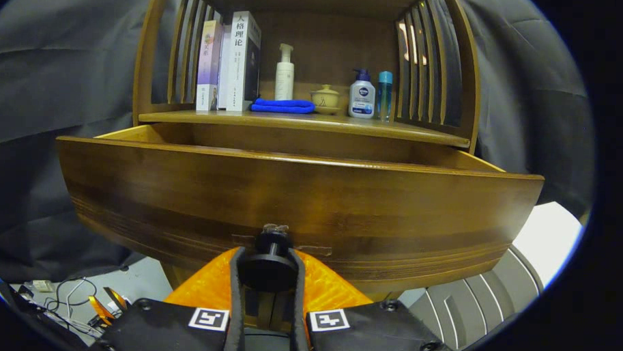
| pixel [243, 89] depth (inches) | 16.1 |
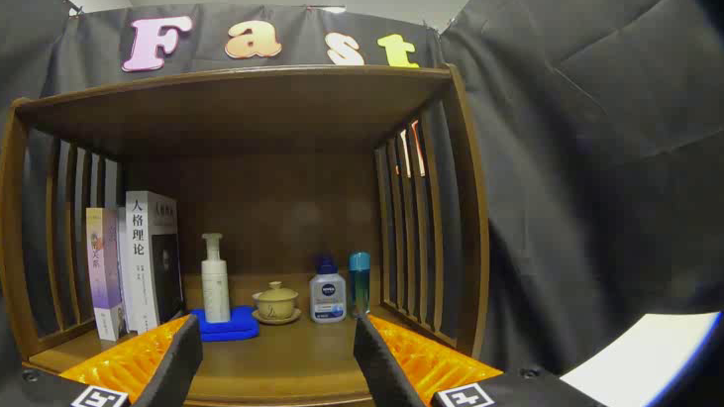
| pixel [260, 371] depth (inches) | 13.3 |
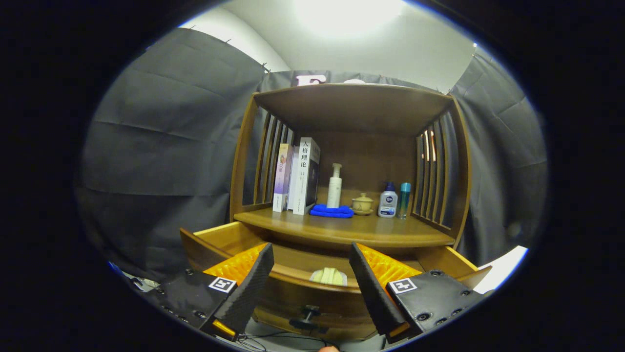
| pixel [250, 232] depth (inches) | 15.7 |
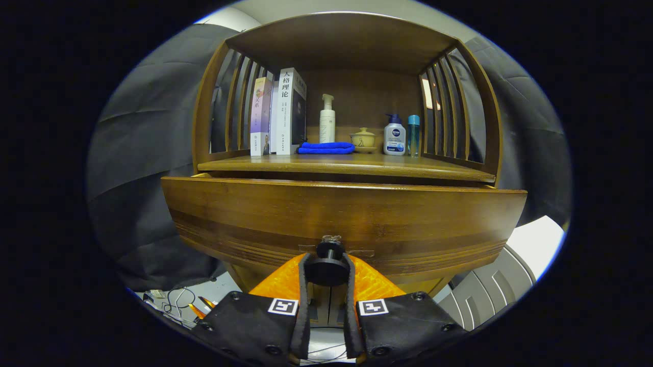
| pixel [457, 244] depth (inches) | 5.6 |
